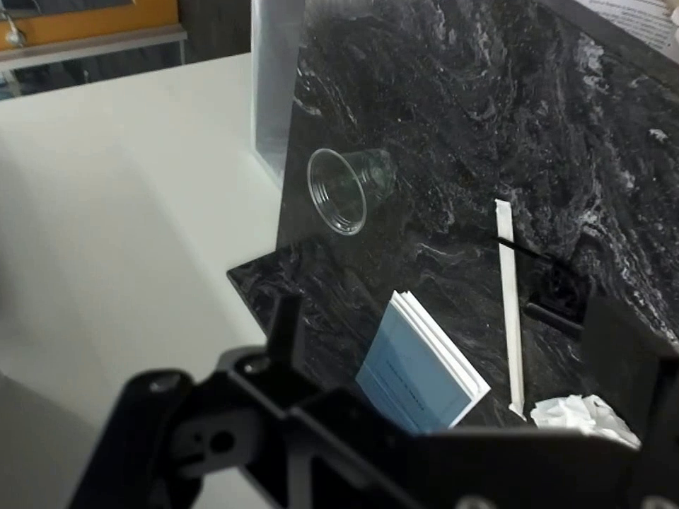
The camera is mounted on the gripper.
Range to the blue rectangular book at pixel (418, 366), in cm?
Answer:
approximately 68.8 cm
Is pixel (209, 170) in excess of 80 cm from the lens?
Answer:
yep
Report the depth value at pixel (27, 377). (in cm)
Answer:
approximately 78.5 cm
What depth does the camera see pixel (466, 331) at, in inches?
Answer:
approximately 24.1 in
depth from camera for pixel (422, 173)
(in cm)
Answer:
approximately 57.4 cm
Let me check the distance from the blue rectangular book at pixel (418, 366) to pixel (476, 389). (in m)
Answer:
approximately 0.091 m
